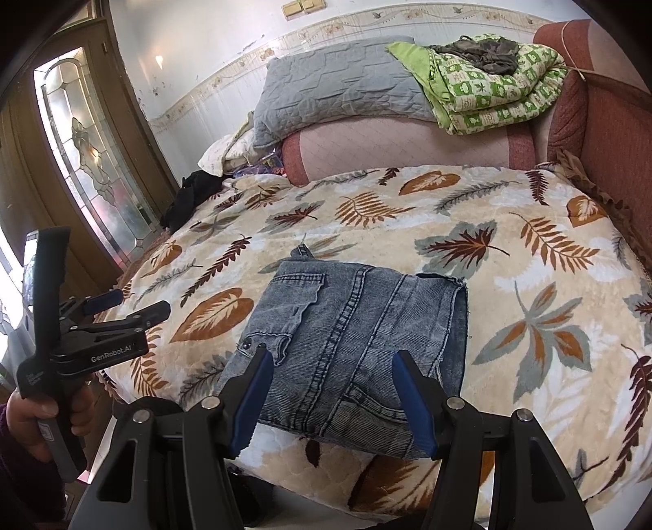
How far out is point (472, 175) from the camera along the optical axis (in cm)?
50.4

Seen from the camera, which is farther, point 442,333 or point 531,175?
point 531,175

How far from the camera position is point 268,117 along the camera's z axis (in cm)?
65.5

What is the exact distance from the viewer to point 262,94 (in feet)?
2.184

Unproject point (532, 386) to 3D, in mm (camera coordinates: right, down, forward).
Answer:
(197, 96, 170)

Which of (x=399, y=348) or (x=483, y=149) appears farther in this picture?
(x=483, y=149)

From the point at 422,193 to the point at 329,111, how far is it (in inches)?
15.31

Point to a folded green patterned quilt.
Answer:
(493,94)

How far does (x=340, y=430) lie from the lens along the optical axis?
0.169 metres

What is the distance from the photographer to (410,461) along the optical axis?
0.573 ft

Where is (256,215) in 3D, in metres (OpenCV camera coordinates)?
(-0.203, -0.201, 0.653)

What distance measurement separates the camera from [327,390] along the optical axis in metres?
0.202

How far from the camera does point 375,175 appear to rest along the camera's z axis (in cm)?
62.8

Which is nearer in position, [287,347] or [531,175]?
[287,347]

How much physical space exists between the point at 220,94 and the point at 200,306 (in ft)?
3.571

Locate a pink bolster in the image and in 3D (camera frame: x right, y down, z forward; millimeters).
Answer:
(399,147), at (195, -393, 601)

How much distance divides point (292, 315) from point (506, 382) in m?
0.234

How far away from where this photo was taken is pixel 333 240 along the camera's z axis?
0.451 m

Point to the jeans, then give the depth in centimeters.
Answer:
[359,326], 24.0 centimeters

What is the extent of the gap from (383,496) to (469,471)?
183 mm
